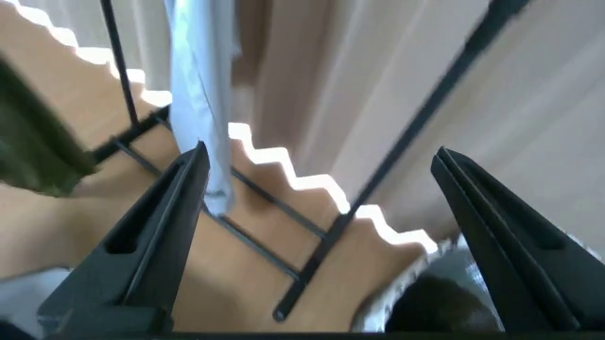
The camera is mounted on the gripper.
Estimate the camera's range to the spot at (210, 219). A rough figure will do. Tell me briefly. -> Approximately 93 cm.
